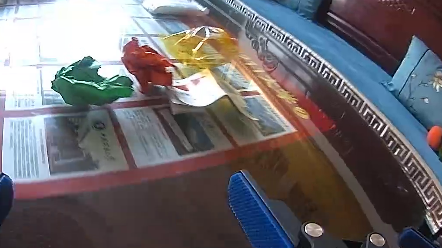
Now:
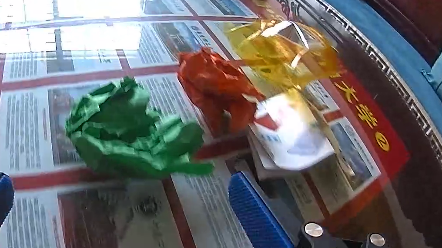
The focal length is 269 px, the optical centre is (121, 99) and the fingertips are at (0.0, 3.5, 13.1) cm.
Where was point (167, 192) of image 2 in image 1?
[111, 118]
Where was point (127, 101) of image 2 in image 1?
[87, 67]
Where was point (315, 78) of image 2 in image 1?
[226, 63]
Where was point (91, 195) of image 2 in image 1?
[64, 119]
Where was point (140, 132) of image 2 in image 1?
[95, 80]
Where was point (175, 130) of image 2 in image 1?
[113, 79]
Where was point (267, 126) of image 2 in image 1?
[181, 89]
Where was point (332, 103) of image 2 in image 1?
[251, 86]
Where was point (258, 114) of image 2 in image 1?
[177, 83]
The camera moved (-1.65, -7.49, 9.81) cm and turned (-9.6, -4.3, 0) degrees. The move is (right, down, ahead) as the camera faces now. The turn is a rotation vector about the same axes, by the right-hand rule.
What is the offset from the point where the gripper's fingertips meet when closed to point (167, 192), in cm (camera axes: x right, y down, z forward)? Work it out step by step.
Same point in image 1: (111, 118)
Lens distortion: small
Corrected for the turn = (111, 118) rotated by (9.6, 4.3, 0) degrees = (131, 73)
Shift in y = 73 - 192 = -119 px
Pixels from centre = 73 - 99 = -26 px
Depth = (focal length * move down - pixels from centre * move ahead) / shift = (269 * (-7.49) - (-26) * 9.81) / (-119) = (-2014.81 - (-255.06)) / (-119) = -1759.75 / (-119) = 14.8 cm
Right of the camera: about 2.7 cm
Down from the camera: about 5.4 cm
Offset = (right, down, depth) - fingertips = (2.7, 5.4, 14.8) - (0.0, 3.5, 13.1) = (2.7, 1.9, 1.7) cm
Would the fingertips close on that exact spot? no
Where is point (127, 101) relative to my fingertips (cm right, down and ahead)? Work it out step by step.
Same point in image 1: (87, 67)
Lens distortion: small
Corrected for the turn = (87, 67) rotated by (9.6, 4.3, 0) degrees = (107, 20)
Shift in y = 20 - 101 = -81 px
Pixels from centre = 20 - 99 = -79 px
Depth = (focal length * move down - pixels from centre * move ahead) / shift = (269 * (-7.49) - (-79) * 9.81) / (-81) = (-2014.81 - (-774.99)) / (-81) = -1239.82 / (-81) = 15.3 cm
Right of the camera = (x - centre x) * depth / focal length = (127 - 121) * 15.3 / 269 = 0.3 cm
Down from the camera = (y - centre y) * depth / focal length = (101 - 99) * 15.3 / 269 = 0.1 cm
Offset = (right, down, depth) - fingertips = (0.3, 0.1, 15.3) - (0.0, 3.5, 13.1) = (0.3, -3.4, 2.2) cm
Would the fingertips close on that exact spot? no
